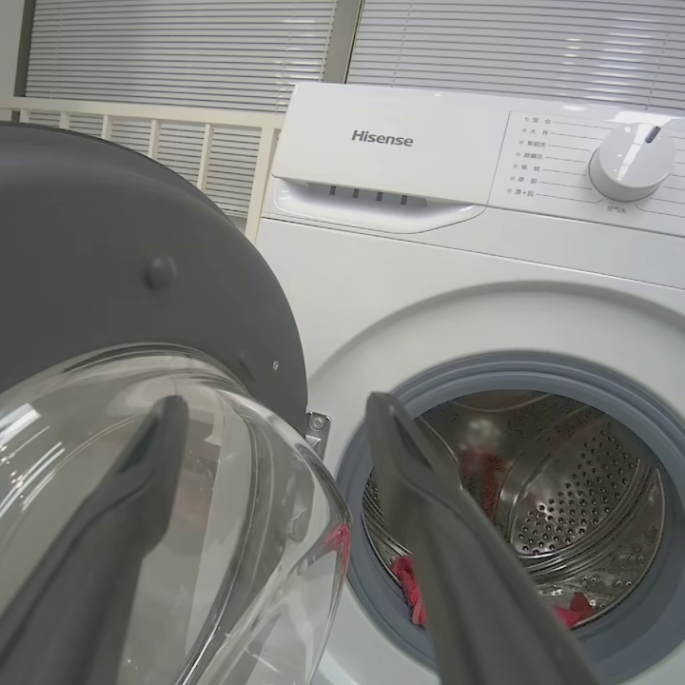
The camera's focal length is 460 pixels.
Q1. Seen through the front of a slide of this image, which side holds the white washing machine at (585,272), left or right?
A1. Right

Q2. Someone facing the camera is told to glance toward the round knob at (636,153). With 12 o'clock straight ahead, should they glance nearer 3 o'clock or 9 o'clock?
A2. 9 o'clock

